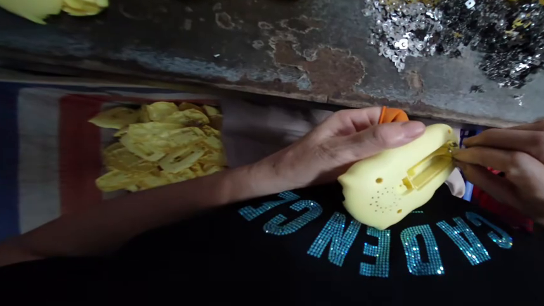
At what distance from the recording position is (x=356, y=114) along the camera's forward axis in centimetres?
14.1

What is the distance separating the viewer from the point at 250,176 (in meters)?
0.17

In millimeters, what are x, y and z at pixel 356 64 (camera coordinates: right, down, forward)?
(77, -123, 197)

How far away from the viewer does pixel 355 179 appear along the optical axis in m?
0.12

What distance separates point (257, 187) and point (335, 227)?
0.07 metres

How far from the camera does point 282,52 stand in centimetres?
22.0

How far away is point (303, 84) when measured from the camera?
0.21 meters

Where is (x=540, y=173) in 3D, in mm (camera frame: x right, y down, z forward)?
(140, 19, 64)

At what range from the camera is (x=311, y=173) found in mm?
141

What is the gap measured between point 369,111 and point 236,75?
0.15m

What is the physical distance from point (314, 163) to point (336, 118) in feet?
0.15

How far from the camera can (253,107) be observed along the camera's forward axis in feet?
1.36

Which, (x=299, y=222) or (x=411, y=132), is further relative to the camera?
(x=299, y=222)

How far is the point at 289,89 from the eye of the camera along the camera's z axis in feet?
0.72

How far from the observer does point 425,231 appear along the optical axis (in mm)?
112

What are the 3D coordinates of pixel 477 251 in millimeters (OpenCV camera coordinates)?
(117, 85, 92)

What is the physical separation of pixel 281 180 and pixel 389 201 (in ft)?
0.25

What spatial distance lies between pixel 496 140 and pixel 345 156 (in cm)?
10.0

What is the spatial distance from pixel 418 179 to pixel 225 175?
0.479 feet
